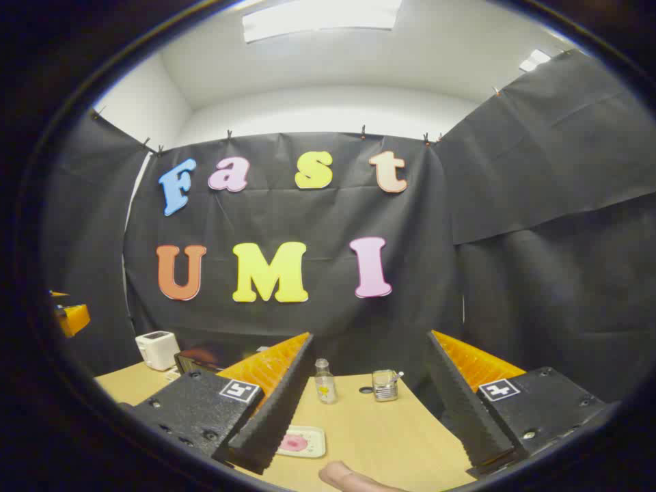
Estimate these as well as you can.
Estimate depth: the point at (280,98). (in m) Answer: 1.371 m.
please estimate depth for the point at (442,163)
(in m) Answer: Its depth is about 1.124 m.
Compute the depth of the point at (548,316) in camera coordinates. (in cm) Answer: About 40.2 cm.
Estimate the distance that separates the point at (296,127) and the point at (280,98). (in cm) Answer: Roughly 55.9 cm.
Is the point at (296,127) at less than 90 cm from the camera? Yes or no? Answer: no
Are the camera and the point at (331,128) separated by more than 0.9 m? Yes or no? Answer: yes
